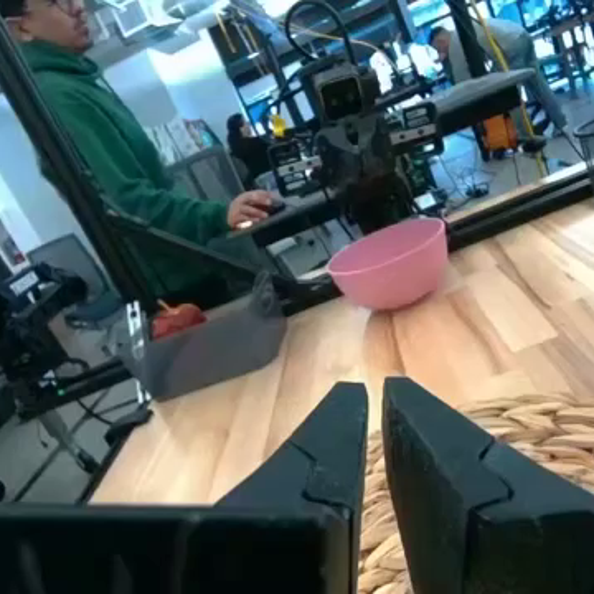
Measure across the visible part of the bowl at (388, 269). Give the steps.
Physical span ≈ 13.3 cm
Edges: (342, 290), (446, 244)
Span in the image = sqrt((446 - 342)^2 + (290 - 244)^2) = 114 px
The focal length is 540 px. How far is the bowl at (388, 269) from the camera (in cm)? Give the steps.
Depth = focal length * physical span / span in the image = 540 * 13.3 / 114 = 63.0 cm
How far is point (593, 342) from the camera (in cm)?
42.7
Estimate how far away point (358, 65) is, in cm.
57.6
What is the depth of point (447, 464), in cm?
7.1
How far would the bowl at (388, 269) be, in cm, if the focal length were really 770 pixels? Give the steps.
Depth = focal length * physical span / span in the image = 770 * 13.3 / 114 = 89.8 cm
